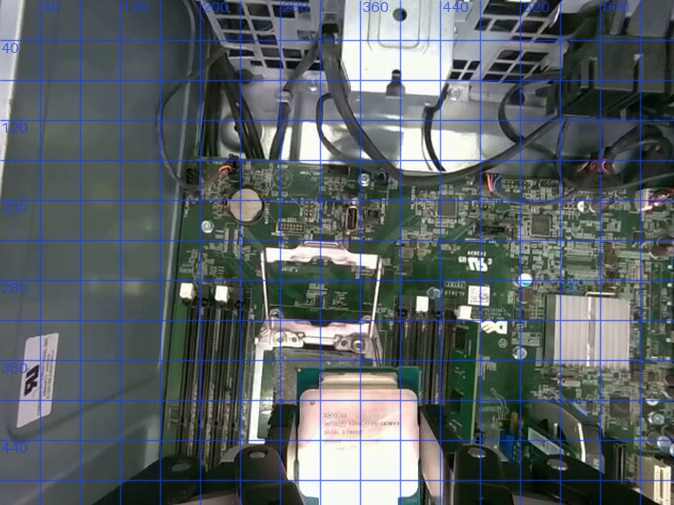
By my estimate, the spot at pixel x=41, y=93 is thirteen centimetres from the camera.
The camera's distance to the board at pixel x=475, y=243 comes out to twenty-six centimetres.
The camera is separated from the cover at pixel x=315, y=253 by twenty-five centimetres.
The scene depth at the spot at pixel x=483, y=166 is twenty-five centimetres.
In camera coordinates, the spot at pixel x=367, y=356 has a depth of twenty-five centimetres.
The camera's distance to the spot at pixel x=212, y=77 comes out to twenty-eight centimetres.
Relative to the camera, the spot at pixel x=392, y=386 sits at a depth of sixteen centimetres.
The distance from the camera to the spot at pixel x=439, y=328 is twenty-five centimetres.
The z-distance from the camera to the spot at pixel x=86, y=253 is seventeen centimetres.
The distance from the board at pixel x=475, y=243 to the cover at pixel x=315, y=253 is ten centimetres.
